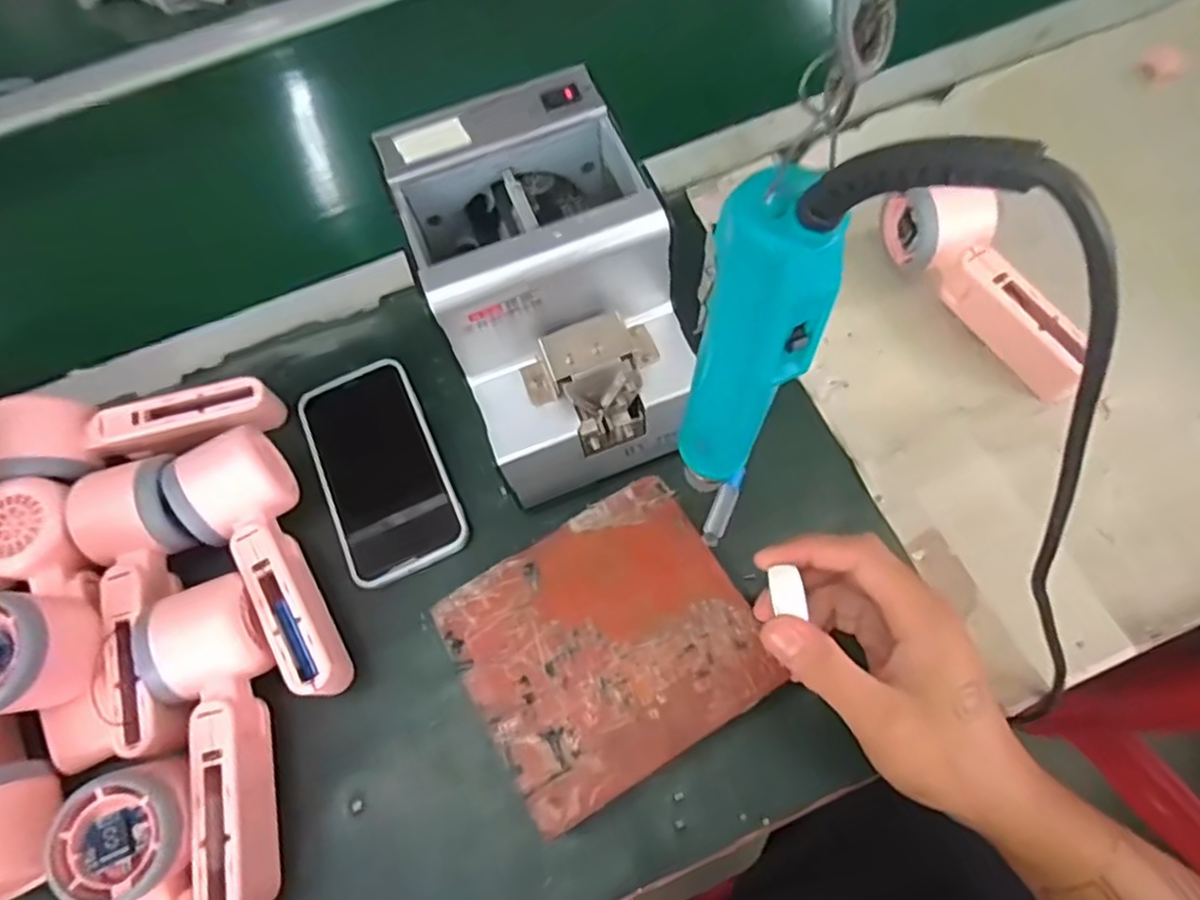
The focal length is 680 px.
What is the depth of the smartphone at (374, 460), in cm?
43.7
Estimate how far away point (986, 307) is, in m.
0.413
